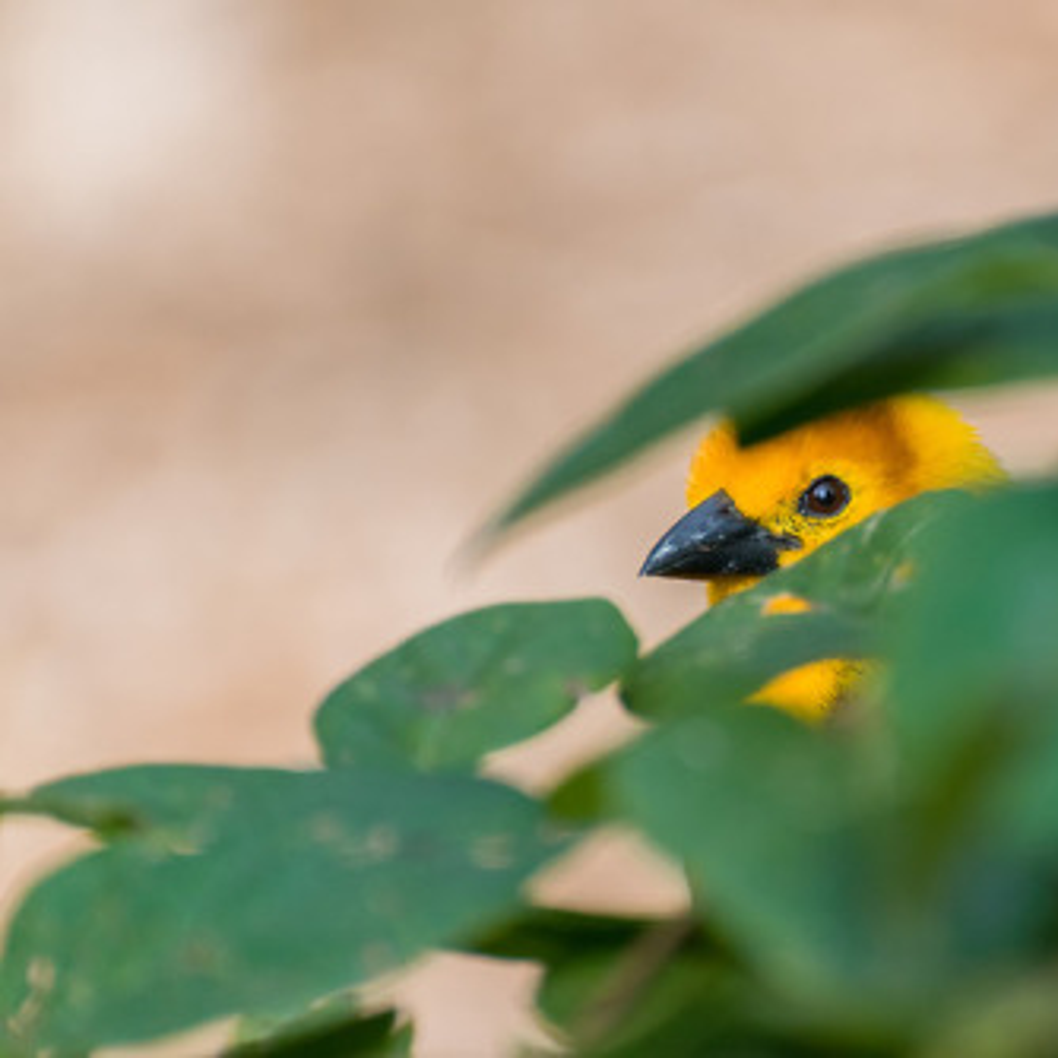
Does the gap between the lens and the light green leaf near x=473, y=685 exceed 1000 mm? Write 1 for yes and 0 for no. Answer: 0
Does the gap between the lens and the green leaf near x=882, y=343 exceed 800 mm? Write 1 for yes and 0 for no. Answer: 0
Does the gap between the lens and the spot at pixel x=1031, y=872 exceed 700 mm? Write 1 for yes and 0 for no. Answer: 0
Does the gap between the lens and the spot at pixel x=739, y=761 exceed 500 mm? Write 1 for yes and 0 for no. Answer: 0
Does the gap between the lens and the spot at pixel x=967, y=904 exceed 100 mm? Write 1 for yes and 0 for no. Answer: 1
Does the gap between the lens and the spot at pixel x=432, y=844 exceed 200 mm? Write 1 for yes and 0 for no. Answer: 1
